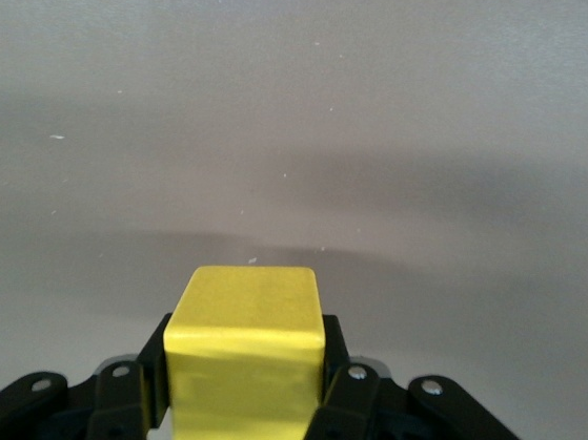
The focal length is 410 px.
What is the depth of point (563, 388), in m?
0.243
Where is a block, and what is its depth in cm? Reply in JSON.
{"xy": [245, 341], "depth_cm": 12.2}
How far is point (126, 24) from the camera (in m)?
0.197
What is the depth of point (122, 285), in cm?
23.7
